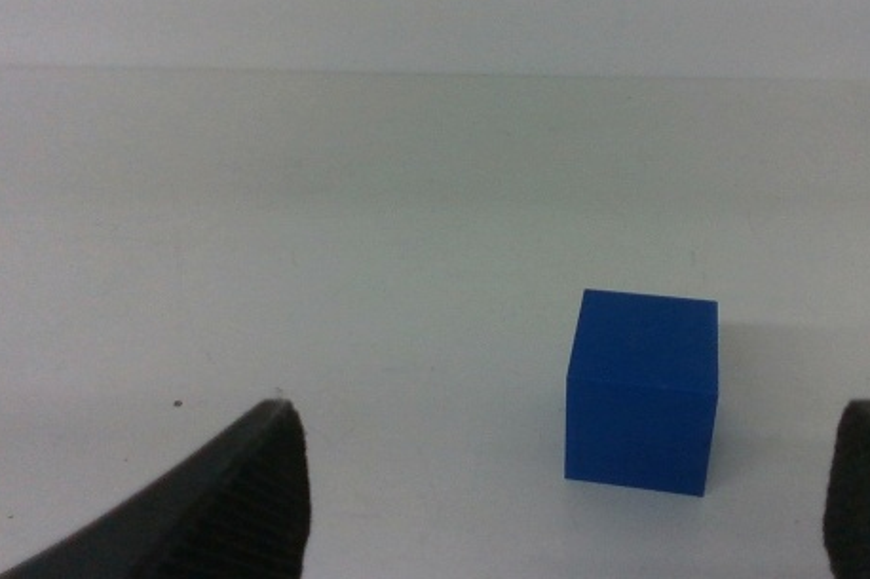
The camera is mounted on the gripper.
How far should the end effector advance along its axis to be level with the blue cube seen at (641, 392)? 142 mm.
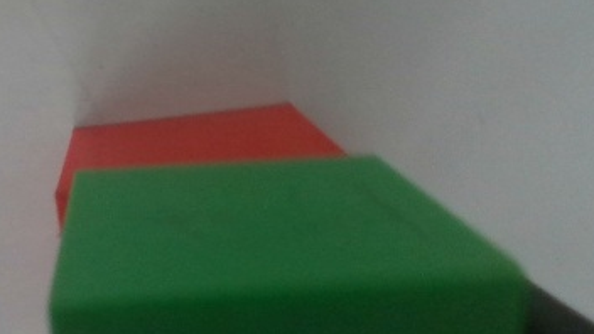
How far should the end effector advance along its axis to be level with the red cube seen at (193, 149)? 51 mm.
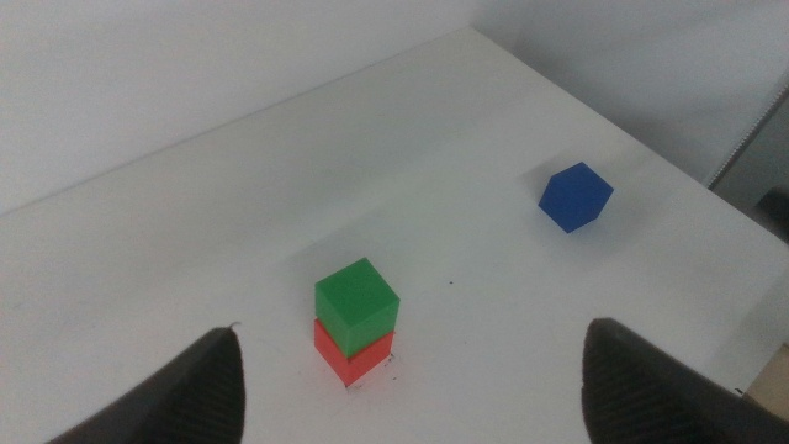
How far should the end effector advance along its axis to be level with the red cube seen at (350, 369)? 304 mm.
